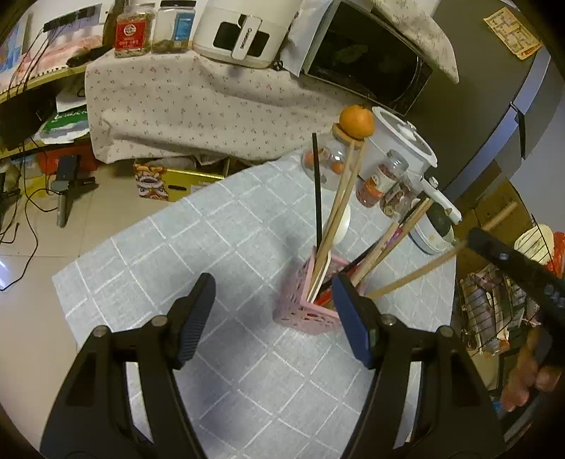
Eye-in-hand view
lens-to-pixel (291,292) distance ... 10.3 inches.
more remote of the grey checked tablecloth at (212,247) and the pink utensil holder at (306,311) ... The grey checked tablecloth.
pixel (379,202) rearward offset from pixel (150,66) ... 7.1 inches.
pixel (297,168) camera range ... 19.4 inches.
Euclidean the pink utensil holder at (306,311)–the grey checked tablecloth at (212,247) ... 6.6 inches.
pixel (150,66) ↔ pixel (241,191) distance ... 15.6 inches.
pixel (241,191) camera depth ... 15.5 inches.
